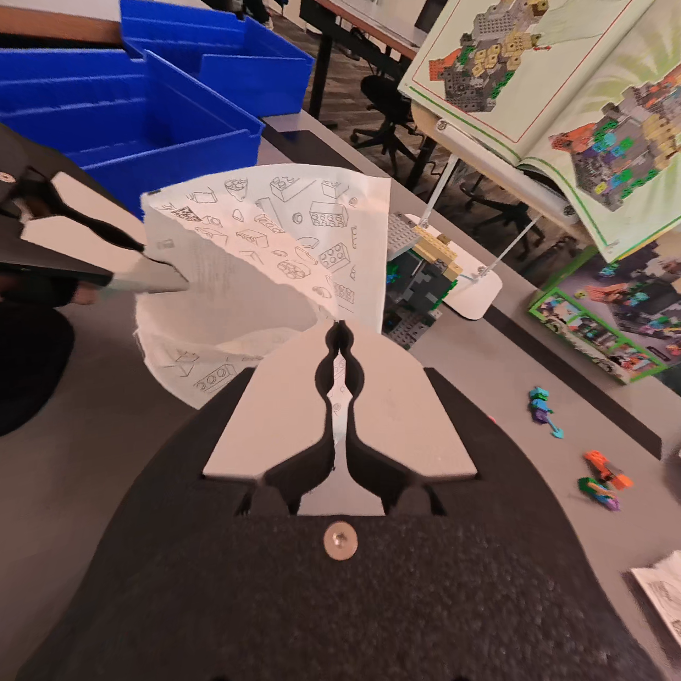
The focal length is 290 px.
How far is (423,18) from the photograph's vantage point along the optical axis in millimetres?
1953

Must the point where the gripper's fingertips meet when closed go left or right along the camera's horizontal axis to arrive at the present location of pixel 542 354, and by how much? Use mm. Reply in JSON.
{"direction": "right", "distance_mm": 314}

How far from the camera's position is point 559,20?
0.988ft

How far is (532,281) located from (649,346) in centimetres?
180.9

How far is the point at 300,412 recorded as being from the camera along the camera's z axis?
7.9cm

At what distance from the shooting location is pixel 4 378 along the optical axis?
8.42 inches

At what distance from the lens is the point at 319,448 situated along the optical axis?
70 millimetres

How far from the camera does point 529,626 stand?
0.041 metres

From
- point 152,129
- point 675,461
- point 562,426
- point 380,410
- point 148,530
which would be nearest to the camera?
point 148,530

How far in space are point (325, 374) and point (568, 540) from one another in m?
0.070

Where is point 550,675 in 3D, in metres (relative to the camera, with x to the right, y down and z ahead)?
(0.027, 0.043, 0.037)

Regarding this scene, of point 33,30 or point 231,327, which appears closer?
point 231,327

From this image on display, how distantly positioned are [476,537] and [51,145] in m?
0.579

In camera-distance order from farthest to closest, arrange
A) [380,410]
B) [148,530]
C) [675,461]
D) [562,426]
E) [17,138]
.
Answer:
[675,461] > [562,426] > [17,138] > [380,410] > [148,530]

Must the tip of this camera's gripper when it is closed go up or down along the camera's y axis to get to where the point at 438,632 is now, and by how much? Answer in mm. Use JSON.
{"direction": "down", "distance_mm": 49}

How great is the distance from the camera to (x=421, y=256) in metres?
0.363

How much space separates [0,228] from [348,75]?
4.717m

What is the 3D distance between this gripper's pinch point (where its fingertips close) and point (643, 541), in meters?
0.436

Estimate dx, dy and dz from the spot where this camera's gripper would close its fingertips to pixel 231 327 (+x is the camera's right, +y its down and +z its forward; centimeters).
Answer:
(-6.7, 0.1, 3.2)

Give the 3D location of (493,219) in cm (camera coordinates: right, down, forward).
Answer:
(109.6, -87.0, 204.7)

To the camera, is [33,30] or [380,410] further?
[33,30]

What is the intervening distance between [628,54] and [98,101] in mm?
615

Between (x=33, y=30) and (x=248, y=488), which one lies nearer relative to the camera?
(x=248, y=488)

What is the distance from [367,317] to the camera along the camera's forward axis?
0.544ft

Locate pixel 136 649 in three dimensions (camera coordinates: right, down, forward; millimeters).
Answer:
(-27, 42, 38)

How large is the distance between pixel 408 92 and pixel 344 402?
435mm

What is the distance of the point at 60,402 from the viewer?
0.231 m
